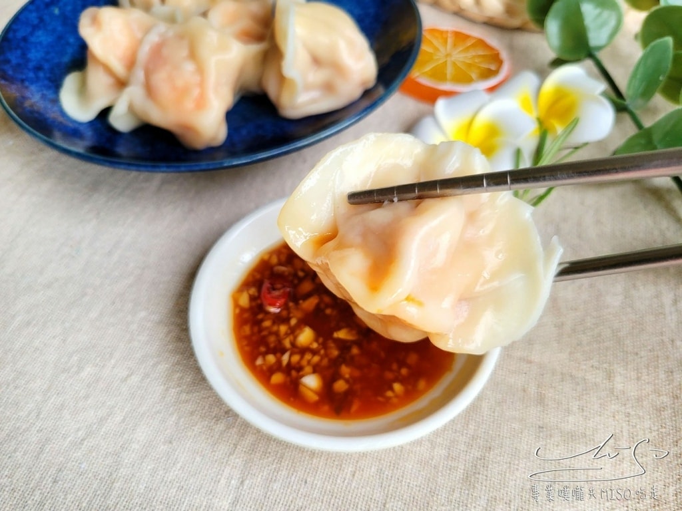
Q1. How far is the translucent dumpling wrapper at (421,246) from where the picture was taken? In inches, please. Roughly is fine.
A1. 7 inches

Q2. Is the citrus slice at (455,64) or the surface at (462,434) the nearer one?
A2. The surface at (462,434)

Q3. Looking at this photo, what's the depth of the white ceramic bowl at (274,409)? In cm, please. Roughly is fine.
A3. 21 centimetres

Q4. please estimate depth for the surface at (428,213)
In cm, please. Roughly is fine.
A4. 19 centimetres

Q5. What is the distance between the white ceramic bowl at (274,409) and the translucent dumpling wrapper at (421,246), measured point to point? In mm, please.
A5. 63 millimetres

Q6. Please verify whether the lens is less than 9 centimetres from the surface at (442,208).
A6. No

